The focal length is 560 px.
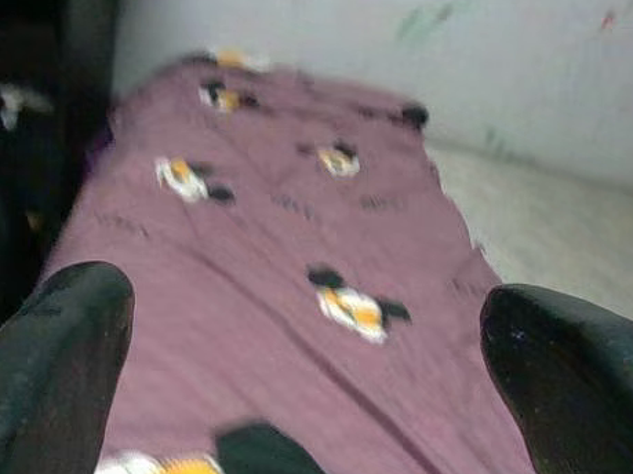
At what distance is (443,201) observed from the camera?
3.419 ft

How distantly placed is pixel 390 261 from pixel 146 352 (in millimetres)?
402

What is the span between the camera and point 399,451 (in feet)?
1.698

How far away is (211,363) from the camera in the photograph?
1.787ft

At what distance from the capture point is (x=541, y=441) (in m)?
0.086

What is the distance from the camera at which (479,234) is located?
1.044 metres

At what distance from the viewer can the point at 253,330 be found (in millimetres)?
606

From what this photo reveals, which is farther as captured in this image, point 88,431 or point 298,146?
point 298,146

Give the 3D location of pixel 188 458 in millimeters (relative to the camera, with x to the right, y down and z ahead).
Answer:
(-104, 179, 443)

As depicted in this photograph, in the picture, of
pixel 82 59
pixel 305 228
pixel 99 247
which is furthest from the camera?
pixel 82 59

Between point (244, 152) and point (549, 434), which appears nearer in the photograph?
point (549, 434)

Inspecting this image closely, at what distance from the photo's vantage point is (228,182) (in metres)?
0.882

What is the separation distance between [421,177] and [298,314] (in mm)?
546

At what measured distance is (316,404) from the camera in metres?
0.538

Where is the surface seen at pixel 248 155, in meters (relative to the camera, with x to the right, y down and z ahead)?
(-0.118, -0.141, 0.977)

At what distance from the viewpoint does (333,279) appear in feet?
2.418

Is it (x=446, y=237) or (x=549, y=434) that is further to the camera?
(x=446, y=237)

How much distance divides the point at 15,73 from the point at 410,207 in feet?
2.312

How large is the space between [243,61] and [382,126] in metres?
0.341

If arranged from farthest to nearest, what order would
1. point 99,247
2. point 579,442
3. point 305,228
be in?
point 305,228 → point 99,247 → point 579,442

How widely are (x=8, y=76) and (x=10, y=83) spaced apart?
0.46 inches

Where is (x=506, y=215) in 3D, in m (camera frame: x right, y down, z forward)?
(0.380, -0.042, 1.166)

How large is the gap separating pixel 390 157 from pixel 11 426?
111.5 centimetres
